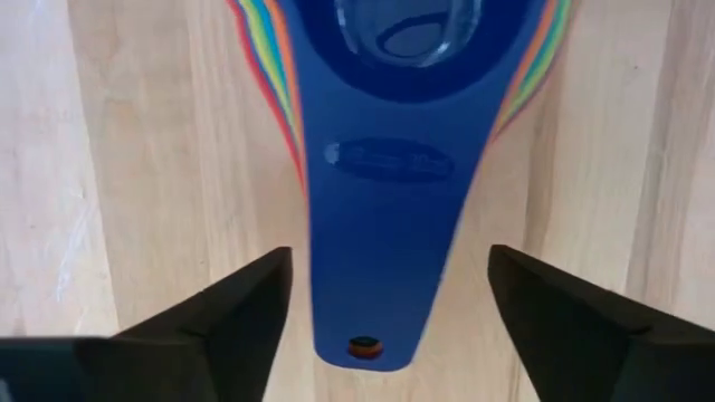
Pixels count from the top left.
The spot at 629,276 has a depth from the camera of 15.7 centimeters.
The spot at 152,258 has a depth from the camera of 16.3 centimeters.
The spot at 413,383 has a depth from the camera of 17.1 centimeters.
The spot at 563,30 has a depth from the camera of 13.7 centimeters.
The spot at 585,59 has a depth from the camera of 13.9 centimeters.
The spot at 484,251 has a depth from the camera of 15.7 centimeters.
